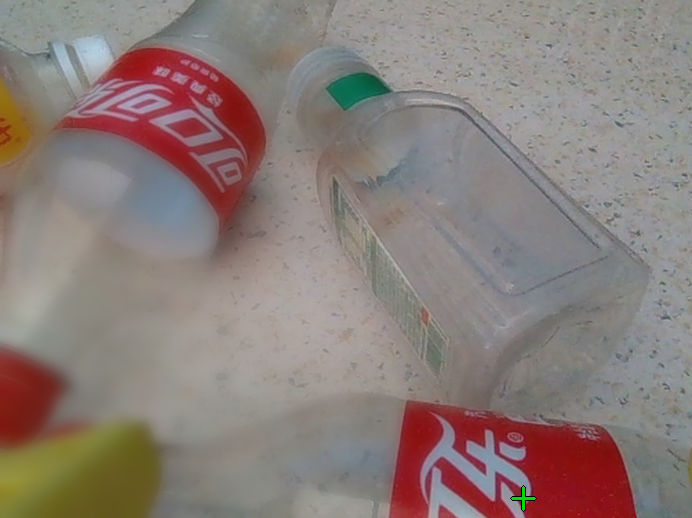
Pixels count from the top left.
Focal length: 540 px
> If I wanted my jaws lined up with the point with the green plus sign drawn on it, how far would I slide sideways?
Looks like 1.9 cm to the right.
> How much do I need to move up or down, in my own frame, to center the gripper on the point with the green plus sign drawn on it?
Just 1.4 cm down.
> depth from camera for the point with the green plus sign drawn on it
10.0 cm from the camera.
